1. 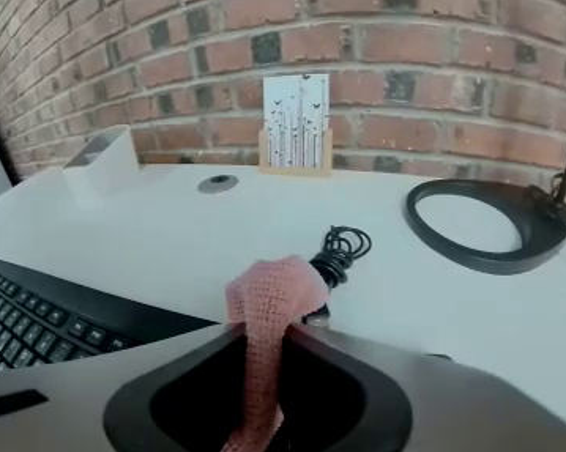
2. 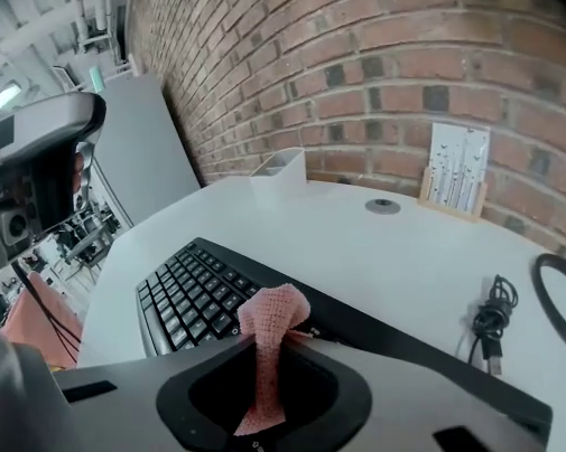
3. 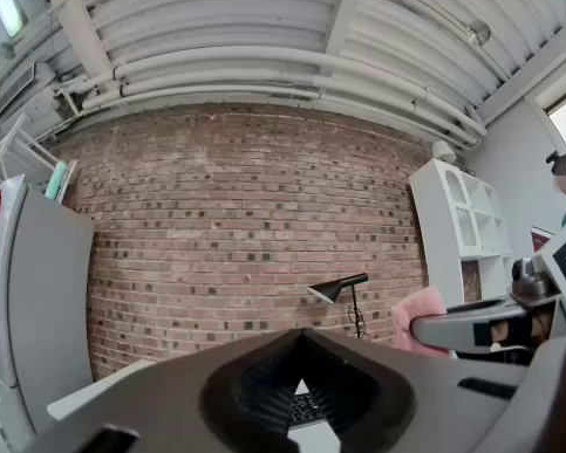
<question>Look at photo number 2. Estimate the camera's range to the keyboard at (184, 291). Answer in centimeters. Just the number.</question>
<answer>16.8</answer>
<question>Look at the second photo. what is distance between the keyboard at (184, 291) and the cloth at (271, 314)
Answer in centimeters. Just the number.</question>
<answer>13.3</answer>
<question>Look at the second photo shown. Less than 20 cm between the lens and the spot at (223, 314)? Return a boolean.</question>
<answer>True</answer>
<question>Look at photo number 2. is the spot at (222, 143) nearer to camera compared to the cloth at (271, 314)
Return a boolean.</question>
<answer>False</answer>
